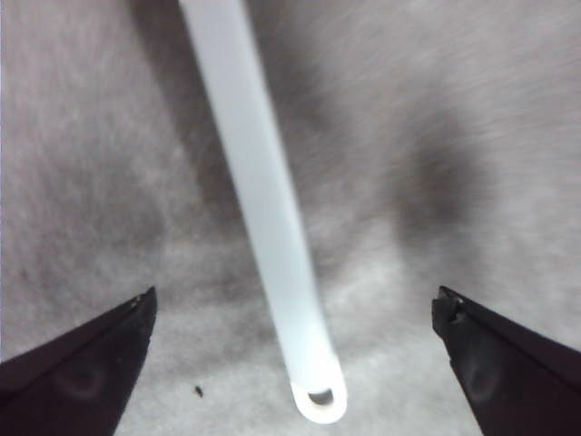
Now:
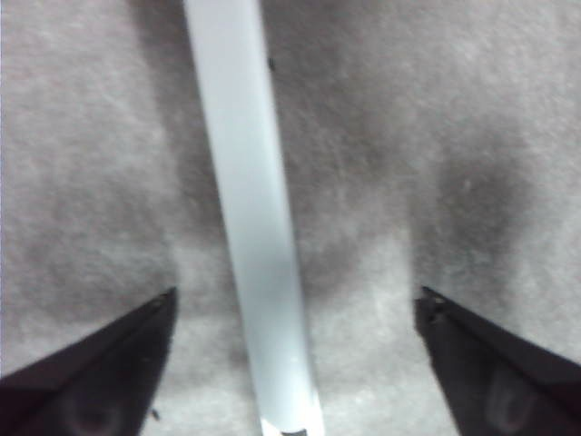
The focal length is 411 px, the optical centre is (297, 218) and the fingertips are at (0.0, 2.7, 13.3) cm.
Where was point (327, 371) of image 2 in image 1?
[343, 338]
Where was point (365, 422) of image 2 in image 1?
[380, 381]
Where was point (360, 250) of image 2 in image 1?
[359, 232]
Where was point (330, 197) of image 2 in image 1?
[330, 189]
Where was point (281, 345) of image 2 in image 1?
[304, 319]
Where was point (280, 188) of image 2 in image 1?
[288, 185]
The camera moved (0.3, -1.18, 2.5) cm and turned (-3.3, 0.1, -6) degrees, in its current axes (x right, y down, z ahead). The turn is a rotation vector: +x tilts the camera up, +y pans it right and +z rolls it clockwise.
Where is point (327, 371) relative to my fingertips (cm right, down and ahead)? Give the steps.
In image 1: (343, 338)
Lens distortion: small
Corrected for the turn = (343, 338) rotated by (3.3, -0.1, 6) degrees = (330, 317)
Parallax in y = 317 - 371 = -54 px
Pixels from centre = 317 - 218 = 99 px
Depth = (focal length × move down - pixels from centre × move ahead) / parallax = (411 × (-1.18) - 99 × 2.5) / (-54) = (-484.98 - 247.5) / (-54) = -732.48 / (-54) = 13.6 cm
Right of the camera = (x - centre x) × depth / focal length = (327 - 297) × 13.6 / 411 = 1.0 cm
Down from the camera = (y - centre y) × depth / focal length = (371 - 218) × 13.6 / 411 = 5.1 cm
From the fingertips = (right, down, depth) - fingertips = (1.0, 5.1, 13.6) - (0.0, 2.7, 13.3) = (1.0, 2.4, 0.3) cm
Between the fingers? no
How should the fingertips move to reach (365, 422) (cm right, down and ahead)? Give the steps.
In image 1: (380, 381)
Lens distortion: small
Corrected for the turn = (380, 381) rotated by (3.3, -0.1, 6) degrees = (362, 362)
Parallax in y = 362 - 422 = -60 px
Pixels from centre = 362 - 218 = 144 px
Depth = (focal length × move down - pixels from centre × move ahead) / parallax = (411 × (-1.18) - 144 × 2.5) / (-60) = (-484.98 - 360) / (-60) = -844.98 / (-60) = 14.1 cm
Right of the camera = (x - centre x) × depth / focal length = (365 - 297) × 14.1 / 411 = 2.3 cm
Down from the camera = (y - centre y) × depth / focal length = (422 - 218) × 14.1 / 411 = 7.0 cm
From the fingertips = (right, down, depth) - fingertips = (2.3, 7.0, 14.1) - (0.0, 2.7, 13.3) = (2.3, 4.3, 0.8) cm
Between the fingers? no
